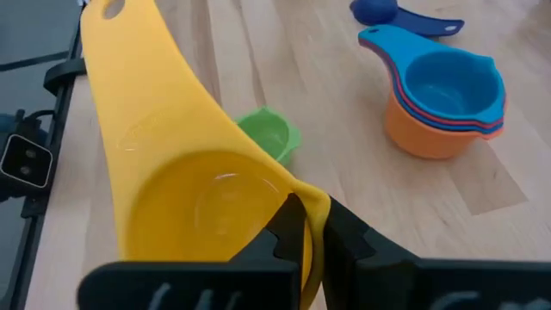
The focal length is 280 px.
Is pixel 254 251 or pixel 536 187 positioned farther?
pixel 536 187

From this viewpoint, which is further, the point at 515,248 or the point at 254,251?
the point at 515,248

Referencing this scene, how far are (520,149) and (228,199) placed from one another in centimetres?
26.9

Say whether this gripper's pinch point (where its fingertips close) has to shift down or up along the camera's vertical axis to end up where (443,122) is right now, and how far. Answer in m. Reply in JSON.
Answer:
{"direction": "up", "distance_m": 0.043}

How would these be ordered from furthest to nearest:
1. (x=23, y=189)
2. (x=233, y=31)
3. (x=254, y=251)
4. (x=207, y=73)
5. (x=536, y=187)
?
(x=233, y=31)
(x=207, y=73)
(x=23, y=189)
(x=536, y=187)
(x=254, y=251)

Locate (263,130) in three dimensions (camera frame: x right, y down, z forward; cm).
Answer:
(-1.3, -2.4, 26.4)

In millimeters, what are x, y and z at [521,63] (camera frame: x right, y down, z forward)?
(257, -98, 290)

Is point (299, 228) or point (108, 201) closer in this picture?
point (299, 228)

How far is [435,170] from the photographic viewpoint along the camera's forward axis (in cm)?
24.3

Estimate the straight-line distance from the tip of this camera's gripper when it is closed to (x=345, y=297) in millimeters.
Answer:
48

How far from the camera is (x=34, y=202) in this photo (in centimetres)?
26.8

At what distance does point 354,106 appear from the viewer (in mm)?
286

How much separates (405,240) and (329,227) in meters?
0.172

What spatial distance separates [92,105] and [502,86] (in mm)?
404

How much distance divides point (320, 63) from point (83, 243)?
29.8cm

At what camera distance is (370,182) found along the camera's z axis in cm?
24.5

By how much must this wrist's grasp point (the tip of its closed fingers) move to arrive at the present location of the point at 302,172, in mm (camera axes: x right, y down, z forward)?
(13, -4, 146)

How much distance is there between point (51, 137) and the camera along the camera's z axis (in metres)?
0.307

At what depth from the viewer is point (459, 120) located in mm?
196

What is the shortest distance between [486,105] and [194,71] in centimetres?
29.5

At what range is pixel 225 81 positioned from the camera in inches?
12.68

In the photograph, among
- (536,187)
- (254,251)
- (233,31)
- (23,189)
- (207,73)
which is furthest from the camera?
(233,31)

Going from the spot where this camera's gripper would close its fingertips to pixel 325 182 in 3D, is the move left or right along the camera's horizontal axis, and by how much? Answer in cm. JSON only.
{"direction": "right", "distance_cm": 3.3}

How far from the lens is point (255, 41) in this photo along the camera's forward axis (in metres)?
0.349

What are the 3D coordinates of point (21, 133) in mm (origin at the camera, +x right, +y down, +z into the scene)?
(-246, -22, 267)

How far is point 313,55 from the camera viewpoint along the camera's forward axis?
32.7cm

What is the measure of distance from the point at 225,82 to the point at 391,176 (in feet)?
0.670
